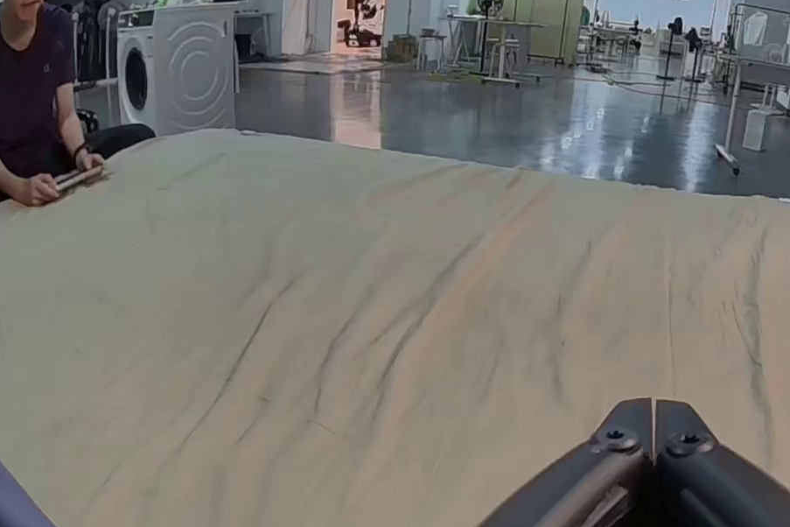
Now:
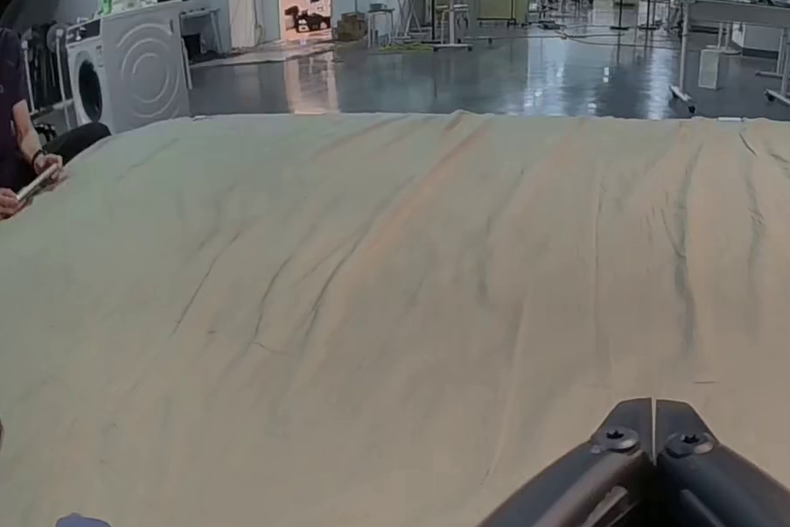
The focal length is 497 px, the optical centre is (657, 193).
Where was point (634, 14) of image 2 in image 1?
[681, 65]
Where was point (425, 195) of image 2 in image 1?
[491, 265]
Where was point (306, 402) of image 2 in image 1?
[377, 498]
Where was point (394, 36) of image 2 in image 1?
[442, 63]
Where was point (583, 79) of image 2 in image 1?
[624, 127]
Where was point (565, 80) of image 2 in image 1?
[606, 126]
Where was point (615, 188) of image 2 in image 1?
[685, 276]
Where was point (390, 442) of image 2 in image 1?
out of view
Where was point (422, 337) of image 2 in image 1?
[499, 436]
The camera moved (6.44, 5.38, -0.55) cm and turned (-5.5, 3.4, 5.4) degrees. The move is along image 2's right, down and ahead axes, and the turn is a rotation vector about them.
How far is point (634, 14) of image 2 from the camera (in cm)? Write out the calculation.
In image 1: (681, 65)
Lens distortion: small
With the camera's turn undone = (681, 65) rotated by (5.5, -3.4, -5.4) degrees = (637, 12)
Disparity in x = 637 - 634 = 3 px, too small to triangulate
Depth by eye ≈ 648.7 cm
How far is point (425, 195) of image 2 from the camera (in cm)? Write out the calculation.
In image 1: (491, 265)
Lens distortion: too large to triangulate
Depth by eye ≈ 62.2 cm
